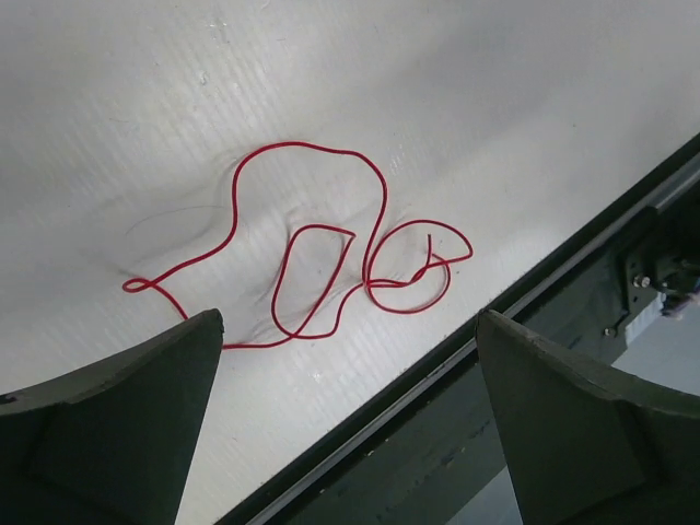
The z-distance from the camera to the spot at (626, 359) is 17.1 in.
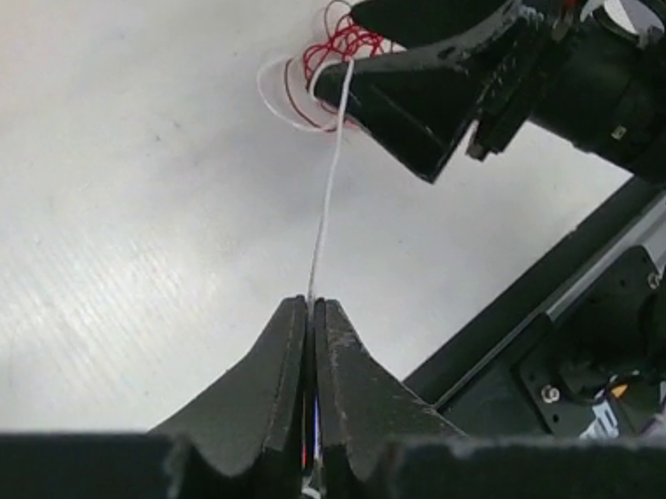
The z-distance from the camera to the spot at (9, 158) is 15.4 in.
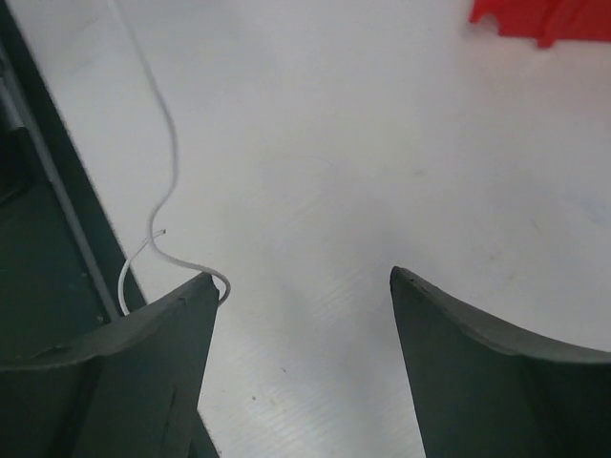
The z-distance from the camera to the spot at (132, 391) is 3.0 in.
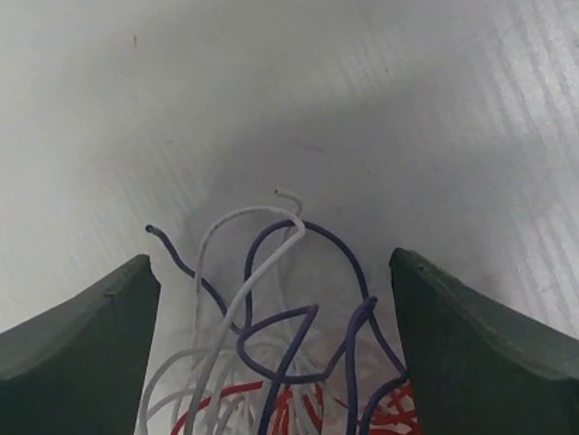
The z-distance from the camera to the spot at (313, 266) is 6.3 in.
